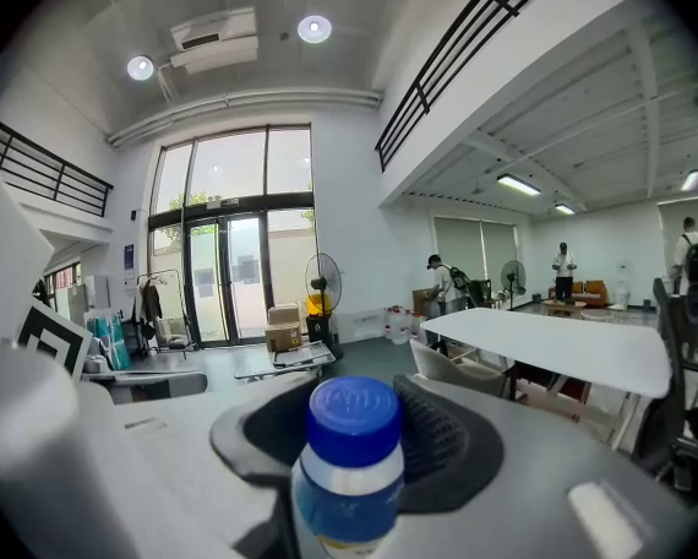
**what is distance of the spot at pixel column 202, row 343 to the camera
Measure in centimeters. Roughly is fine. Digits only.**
304

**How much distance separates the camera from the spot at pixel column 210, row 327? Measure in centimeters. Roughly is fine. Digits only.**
310

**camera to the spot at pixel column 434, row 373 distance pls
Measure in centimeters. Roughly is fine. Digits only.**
69

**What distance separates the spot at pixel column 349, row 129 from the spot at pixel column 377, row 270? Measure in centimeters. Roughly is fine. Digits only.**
318

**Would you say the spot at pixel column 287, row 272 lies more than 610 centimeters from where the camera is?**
nope

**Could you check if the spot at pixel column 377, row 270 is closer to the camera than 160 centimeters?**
nope

